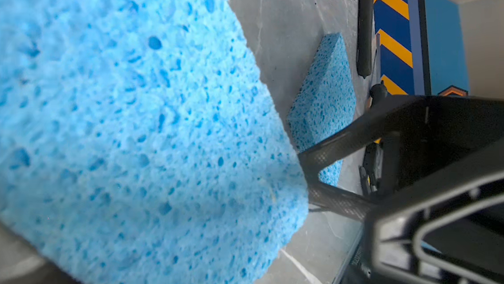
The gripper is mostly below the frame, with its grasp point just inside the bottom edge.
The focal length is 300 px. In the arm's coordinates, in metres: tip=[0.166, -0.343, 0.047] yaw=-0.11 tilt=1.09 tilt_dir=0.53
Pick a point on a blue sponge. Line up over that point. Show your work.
Blue sponge: at (66, 80)
Spot straight below the gripper: (215, 278)
Gap right in the picture: about -0.050 m
Gap up in the picture: about 0.054 m
Picture right, in the arm's axes = (cos(yaw), sin(yaw)) = (cos(-0.11), sin(-0.11)) = (0.994, -0.110)
Picture up, in the arm's axes = (-sin(yaw), cos(yaw)) = (0.110, 0.994)
Move = gap right * picture right + gap up * picture up = -0.050 * (0.994, -0.110) + 0.054 * (0.110, 0.994) = (-0.044, 0.059) m
Target = tip + move = (0.166, -0.343) + (-0.044, 0.059) = (0.122, -0.284) m
Distance to move = sqrt((-0.044)^2 + 0.059^2) = 0.074 m
Lined up before the move (within 0.02 m)? 0.074 >= 0.02, so no
